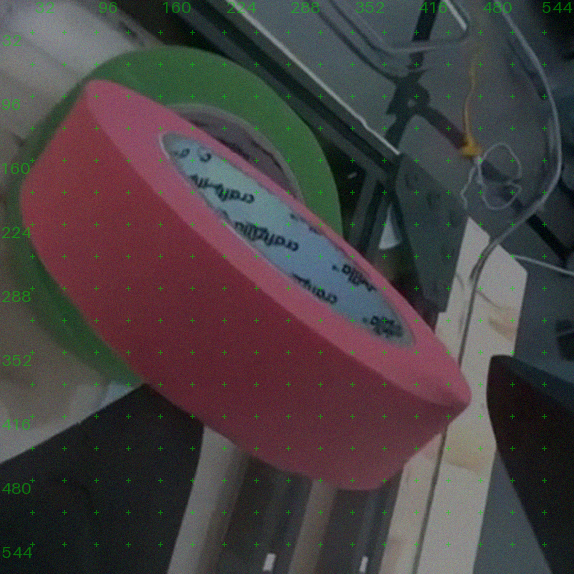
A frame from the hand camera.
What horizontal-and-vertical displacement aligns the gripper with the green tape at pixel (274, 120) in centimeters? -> left: 2.1, then up: 4.7
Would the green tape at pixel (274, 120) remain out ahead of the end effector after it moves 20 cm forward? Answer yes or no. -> no
